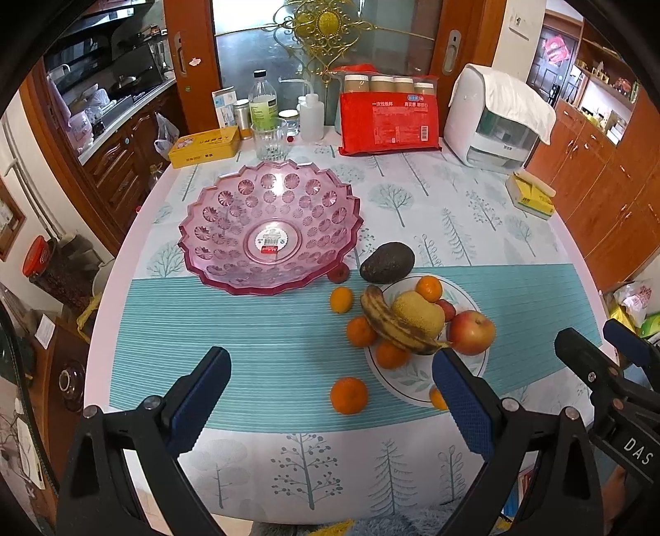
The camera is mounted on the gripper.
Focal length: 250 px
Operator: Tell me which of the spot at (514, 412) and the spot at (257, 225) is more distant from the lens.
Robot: the spot at (257, 225)
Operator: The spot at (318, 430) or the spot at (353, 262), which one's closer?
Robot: the spot at (318, 430)
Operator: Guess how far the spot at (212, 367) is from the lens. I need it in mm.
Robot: 92 mm
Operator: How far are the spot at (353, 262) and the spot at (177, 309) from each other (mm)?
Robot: 288 mm
